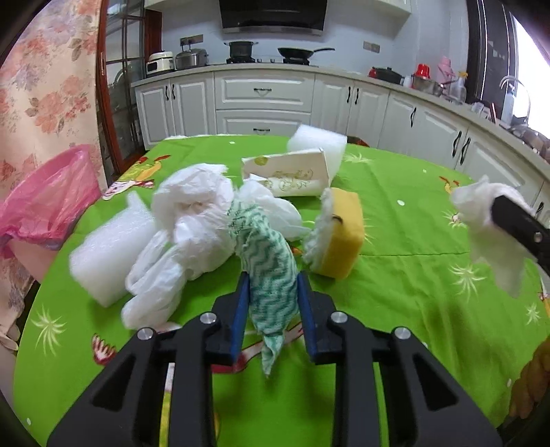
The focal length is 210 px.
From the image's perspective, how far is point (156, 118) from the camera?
1451 millimetres

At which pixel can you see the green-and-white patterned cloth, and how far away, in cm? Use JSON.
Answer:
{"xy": [266, 261], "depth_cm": 10.9}

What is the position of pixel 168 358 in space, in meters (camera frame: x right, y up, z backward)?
(-0.041, -0.051, -0.064)

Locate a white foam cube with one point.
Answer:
(316, 144)

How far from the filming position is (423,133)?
0.879 m

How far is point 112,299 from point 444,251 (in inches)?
13.41

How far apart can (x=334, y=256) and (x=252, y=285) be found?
0.063 meters

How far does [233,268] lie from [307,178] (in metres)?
0.122

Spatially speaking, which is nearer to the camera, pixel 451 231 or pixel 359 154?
pixel 451 231

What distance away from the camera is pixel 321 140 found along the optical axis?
0.237 meters

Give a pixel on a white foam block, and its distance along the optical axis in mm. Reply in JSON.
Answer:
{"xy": [107, 251], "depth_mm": 117}

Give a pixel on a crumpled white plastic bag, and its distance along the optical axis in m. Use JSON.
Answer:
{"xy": [193, 220], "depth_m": 0.141}

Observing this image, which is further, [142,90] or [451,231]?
[142,90]

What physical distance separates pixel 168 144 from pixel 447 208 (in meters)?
0.535

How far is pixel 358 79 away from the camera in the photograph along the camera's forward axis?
3.839 ft

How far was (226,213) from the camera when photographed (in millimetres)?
146

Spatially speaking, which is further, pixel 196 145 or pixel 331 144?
pixel 196 145

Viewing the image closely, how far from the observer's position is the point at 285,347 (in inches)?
4.92

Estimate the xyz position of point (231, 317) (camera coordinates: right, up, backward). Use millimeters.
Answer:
(-18, -38, -82)

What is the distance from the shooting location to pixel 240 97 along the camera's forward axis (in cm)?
135.8

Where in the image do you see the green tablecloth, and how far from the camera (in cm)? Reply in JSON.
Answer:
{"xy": [395, 285], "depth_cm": 15.9}

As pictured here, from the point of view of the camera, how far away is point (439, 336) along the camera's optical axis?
11.7cm

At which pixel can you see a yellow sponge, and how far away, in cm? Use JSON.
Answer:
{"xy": [339, 237], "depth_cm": 13.3}
